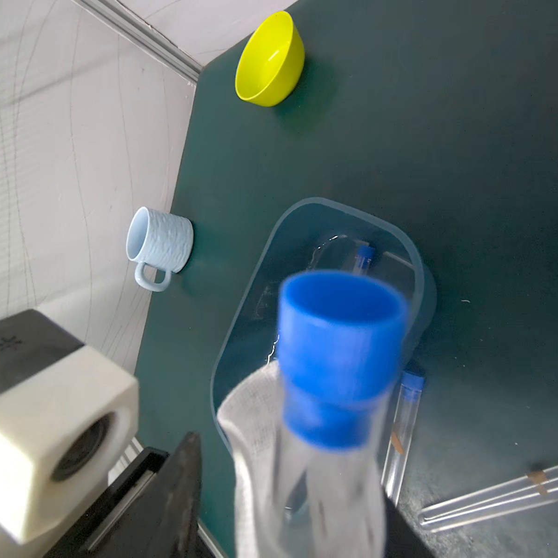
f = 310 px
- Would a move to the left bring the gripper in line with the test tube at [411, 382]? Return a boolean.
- false
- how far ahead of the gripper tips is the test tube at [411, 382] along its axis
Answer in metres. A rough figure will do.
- The test tube at [411, 382]: 0.13 metres.
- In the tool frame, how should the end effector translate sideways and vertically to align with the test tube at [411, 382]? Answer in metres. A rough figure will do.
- Shift 0.12 metres to the right and 0.10 metres down.
